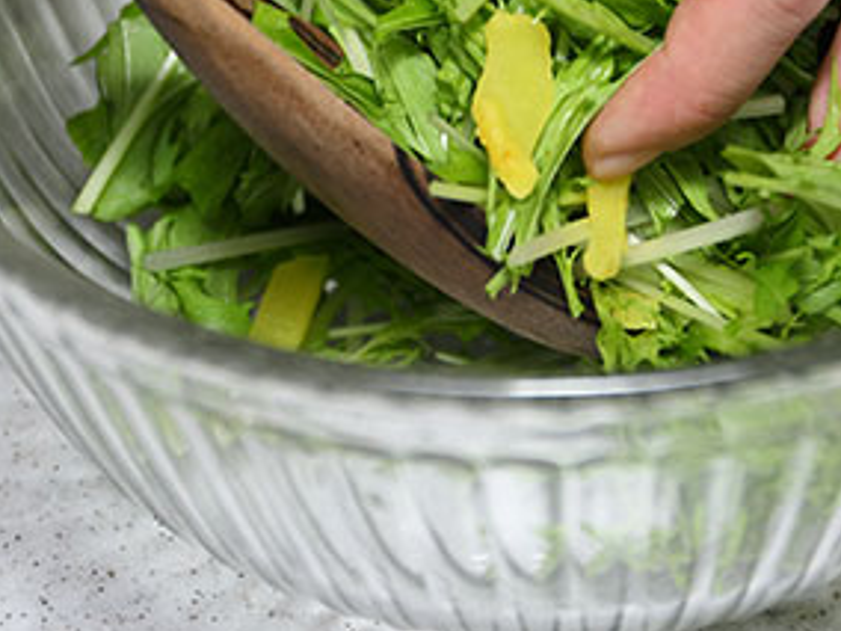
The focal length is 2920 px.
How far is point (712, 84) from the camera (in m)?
0.49
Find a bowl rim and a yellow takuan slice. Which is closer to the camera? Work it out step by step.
Bowl rim: pixel (584, 389), depth: about 41.5 cm
Yellow takuan slice: pixel (513, 96), depth: about 50.9 cm
Compare the depths: 41.5 < 50.9
Closer to the camera: bowl rim
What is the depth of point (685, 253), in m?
0.51
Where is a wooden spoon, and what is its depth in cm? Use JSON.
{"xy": [288, 93], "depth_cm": 50.0}
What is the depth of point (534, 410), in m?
0.41
